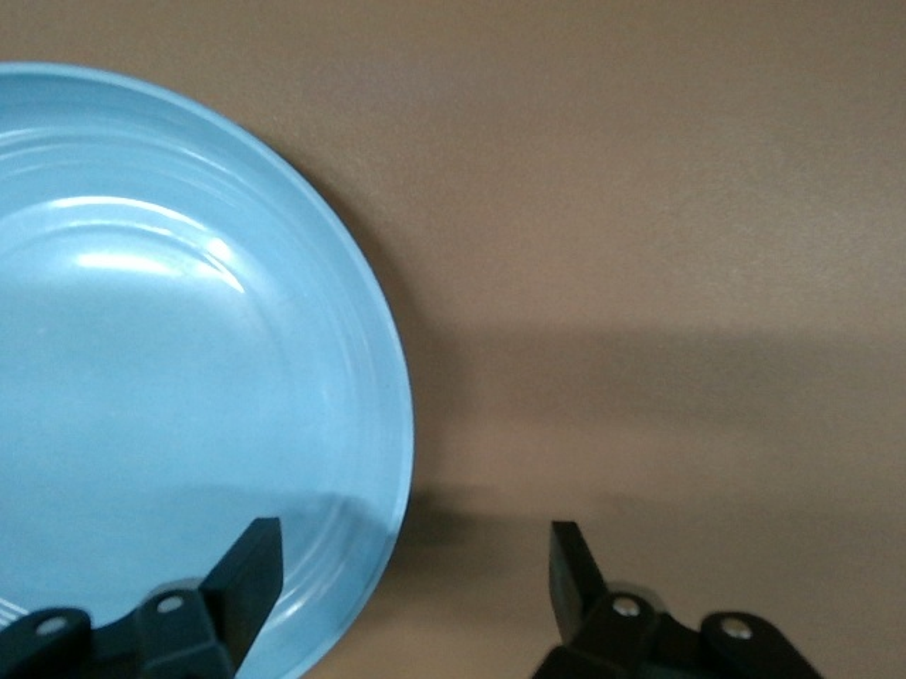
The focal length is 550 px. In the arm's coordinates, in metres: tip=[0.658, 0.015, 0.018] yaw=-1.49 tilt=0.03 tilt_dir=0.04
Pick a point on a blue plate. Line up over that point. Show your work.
Blue plate: at (203, 368)
Spot straight below the gripper: (423, 515)
Error right in the image ≈ -0.067 m
Error up in the image ≈ 0.052 m
Image right, in the arm's axes = (cos(yaw), sin(yaw)) = (cos(-1.49), sin(-1.49)) = (0.081, -0.997)
Image up, in the arm's axes = (-sin(yaw), cos(yaw)) = (0.997, 0.081)
Move = error right × image right + error up × image up = -0.067 × (0.081, -0.997) + 0.052 × (0.997, 0.081) = (0.046, 0.071) m
Target = tip + move = (0.658, 0.015) + (0.046, 0.071) = (0.704, 0.086) m
Distance to move = √(0.046² + 0.071²) = 0.085 m
Lined up before the move (within 0.02 m)? 0.085 ≥ 0.02, so no
